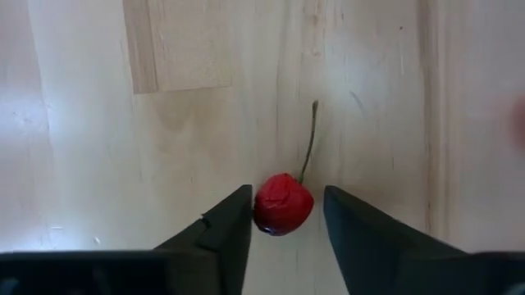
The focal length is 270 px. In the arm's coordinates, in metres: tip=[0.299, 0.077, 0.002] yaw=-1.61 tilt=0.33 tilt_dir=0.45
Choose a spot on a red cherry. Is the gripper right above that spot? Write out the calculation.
Red cherry: at (283, 206)
Spot straight below the gripper: (289, 196)
Offset right in the picture ≈ -0.001 m
Offset up in the picture ≈ -0.001 m
Picture right, in the arm's axes = (cos(yaw), sin(yaw)) = (cos(-1.61), sin(-1.61)) = (-0.039, -0.999)
Picture up, in the arm's axes = (-sin(yaw), cos(yaw)) = (0.999, -0.039)
Move = offset right × picture right + offset up × picture up = -0.001 × (-0.039, -0.999) + (-0.001) × (0.999, -0.039) = (-0.001, 0.001) m
New position = tip + move = (0.299, 0.077) + (-0.001, 0.001) = (0.298, 0.078) m
Distance to move = √((-0.001)² + 0.001²) = 0.001 m
Lined up (within 0.02 m)? 0.001 < 0.02, so yes
